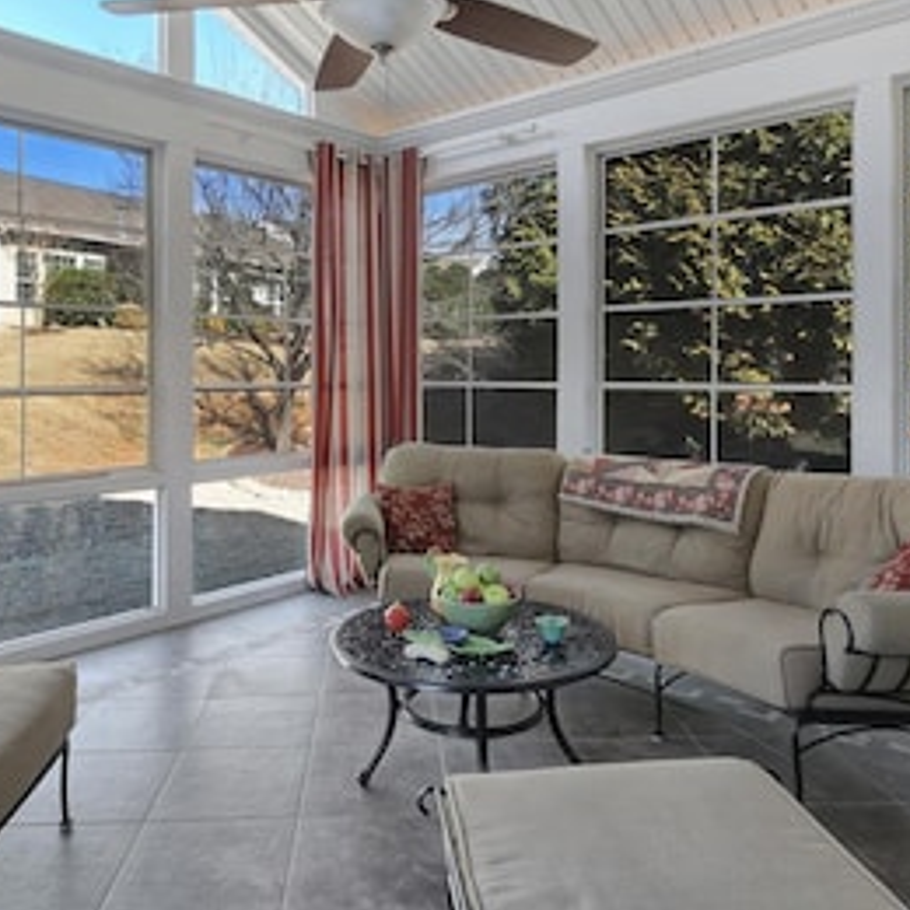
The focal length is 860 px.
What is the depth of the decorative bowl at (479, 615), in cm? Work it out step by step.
Opposite edges: (429, 608), (517, 611)
Physical size ≈ 27.8 cm
Apparent size = √((517 − 429)² + (611 − 608)²) = 88 px
Distance from the camera = focal length × physical size ÷ apparent size = 860 × 27.8 ÷ 88 = 271.7 cm
